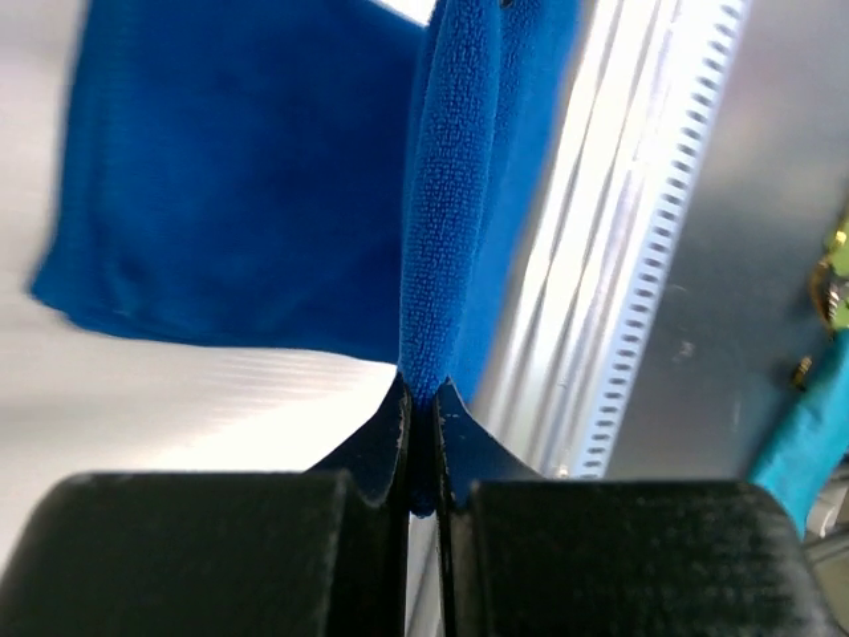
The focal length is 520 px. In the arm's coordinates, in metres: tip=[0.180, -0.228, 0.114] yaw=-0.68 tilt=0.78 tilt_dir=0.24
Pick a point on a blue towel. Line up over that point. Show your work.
Blue towel: pixel (308, 175)
Where the gripper would land: (307, 308)
Gap right in the image: about 0.004 m
Gap up in the image: about 0.057 m
Image right, in the arm's axes = (cos(yaw), sin(yaw)) = (cos(-0.68), sin(-0.68)) = (0.778, -0.629)
Image up, in the arm's axes = (-sin(yaw), cos(yaw)) = (0.629, 0.778)
Move = gap right * image right + gap up * image up = 0.004 * (0.778, -0.629) + 0.057 * (0.629, 0.778) = (0.039, 0.042) m
Goal = tip + move = (0.180, -0.228) + (0.039, 0.042) = (0.219, -0.186) m
Length of the move = sqrt(0.039^2 + 0.042^2) = 0.057 m
Lined up before the move (within 0.02 m)? 0.057 >= 0.02, so no
